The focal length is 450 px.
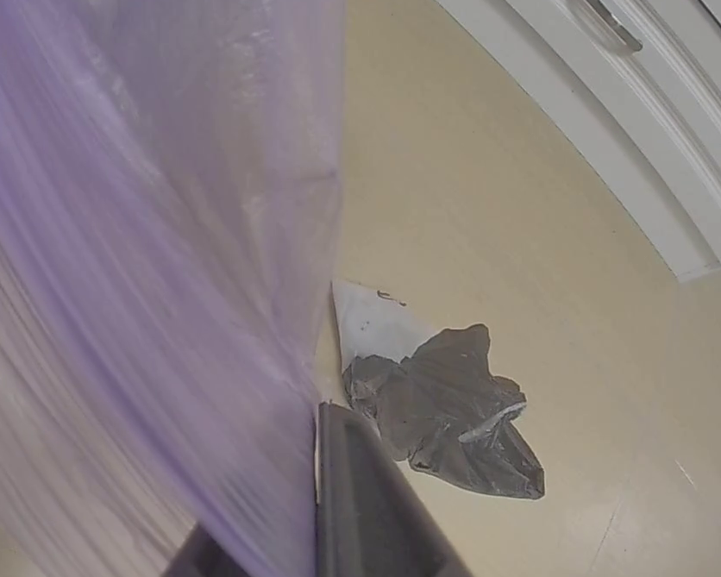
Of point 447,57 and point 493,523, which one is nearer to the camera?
point 493,523

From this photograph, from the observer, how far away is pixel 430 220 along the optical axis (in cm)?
45.6

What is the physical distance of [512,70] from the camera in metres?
0.585

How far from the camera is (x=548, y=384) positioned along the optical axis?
1.568ft

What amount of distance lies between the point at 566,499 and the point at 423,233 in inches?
12.71

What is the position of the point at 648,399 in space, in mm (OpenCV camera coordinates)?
(385, 162, 561)

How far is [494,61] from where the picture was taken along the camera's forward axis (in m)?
0.592

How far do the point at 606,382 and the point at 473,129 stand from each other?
350mm

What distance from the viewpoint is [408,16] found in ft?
1.752

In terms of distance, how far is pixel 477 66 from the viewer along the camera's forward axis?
56.9cm

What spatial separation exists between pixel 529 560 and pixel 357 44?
58.5 cm

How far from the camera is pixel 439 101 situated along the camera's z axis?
0.512m

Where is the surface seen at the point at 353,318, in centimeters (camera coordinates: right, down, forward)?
(-0.5, 2.3, 34.5)

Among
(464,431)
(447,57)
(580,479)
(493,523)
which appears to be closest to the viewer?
(464,431)

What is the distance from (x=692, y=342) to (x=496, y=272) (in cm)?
44.0

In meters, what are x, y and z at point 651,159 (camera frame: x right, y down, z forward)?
(0.405, -0.157, 0.545)

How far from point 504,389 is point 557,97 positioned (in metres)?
0.502

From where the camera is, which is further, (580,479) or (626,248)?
(626,248)

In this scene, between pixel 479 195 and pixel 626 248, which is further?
pixel 626 248

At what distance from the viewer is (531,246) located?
1.700ft

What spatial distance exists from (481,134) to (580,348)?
0.284 meters

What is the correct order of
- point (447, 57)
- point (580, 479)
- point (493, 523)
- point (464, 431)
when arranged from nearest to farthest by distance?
1. point (464, 431)
2. point (493, 523)
3. point (580, 479)
4. point (447, 57)

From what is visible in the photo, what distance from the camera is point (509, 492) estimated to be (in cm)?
21.8
